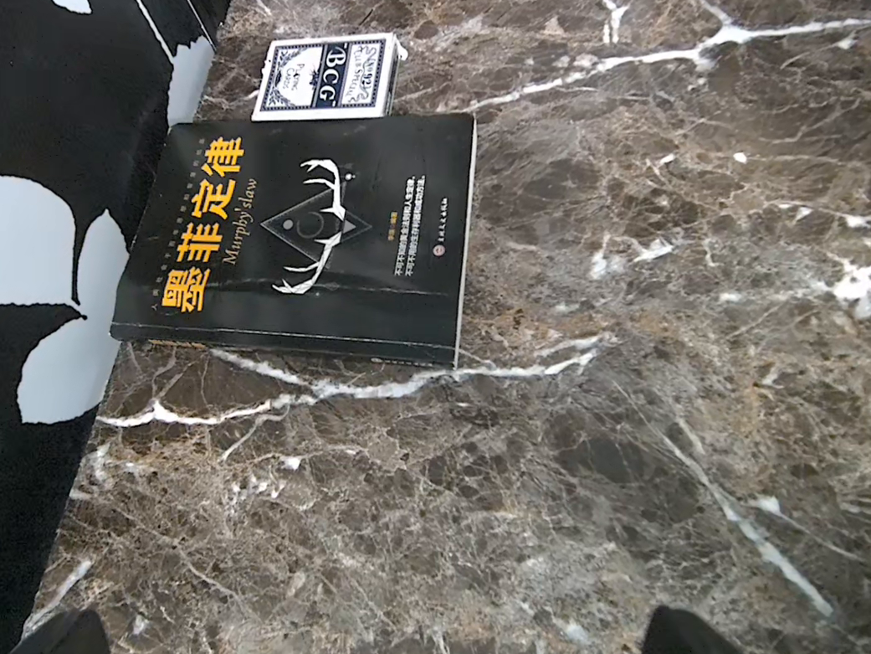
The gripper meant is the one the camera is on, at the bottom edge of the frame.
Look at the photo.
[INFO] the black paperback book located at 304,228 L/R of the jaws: left
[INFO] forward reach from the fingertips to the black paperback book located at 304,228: 0.259 m
